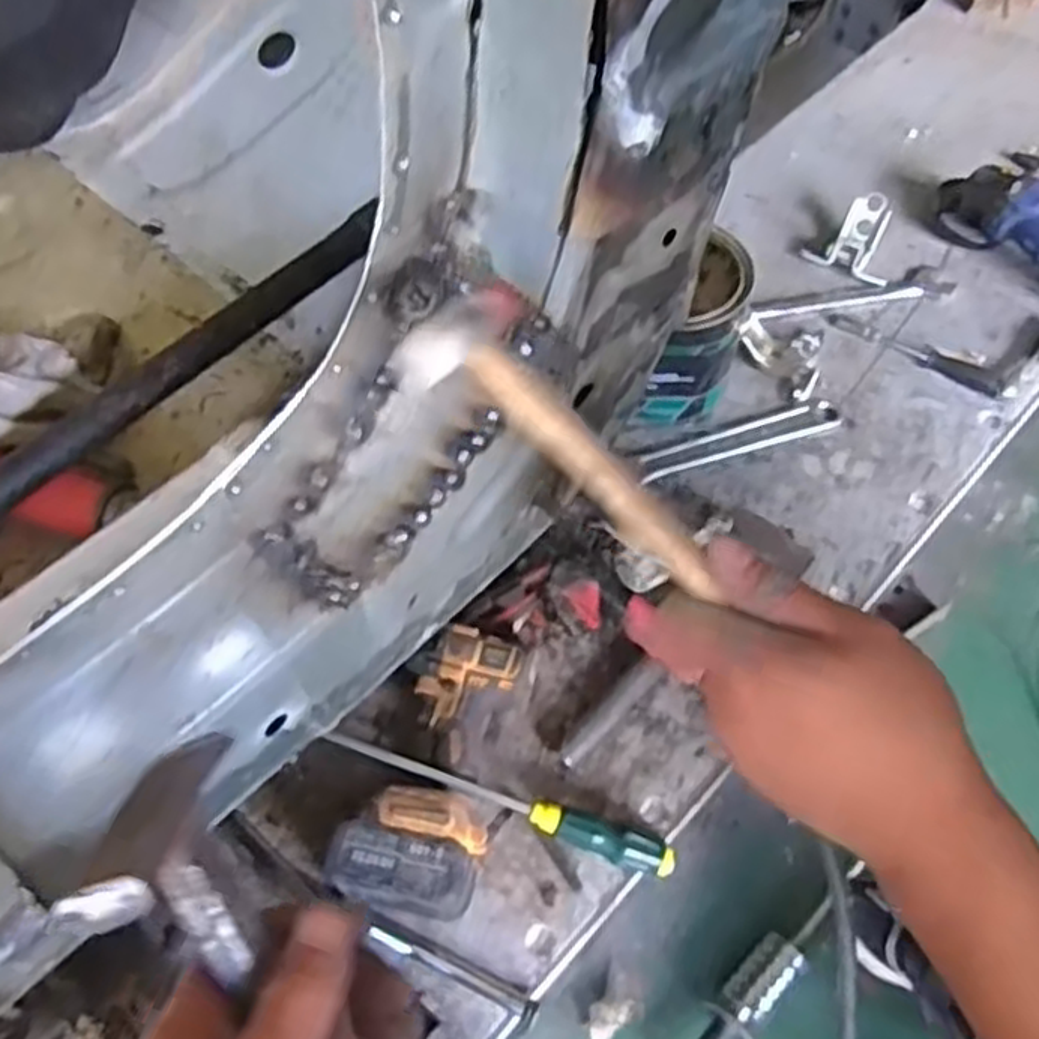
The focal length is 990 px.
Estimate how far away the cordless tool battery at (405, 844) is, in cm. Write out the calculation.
Edge pixels: (330, 839), (476, 883)
Physical size ≈ 12.7 cm
Size in pixels = √((476 - 330)² + (883 - 839)²) = 152 px
Distance from the camera = focal length · physical size / size in pixels = 990 · 12.7 / 152 = 82.7 cm
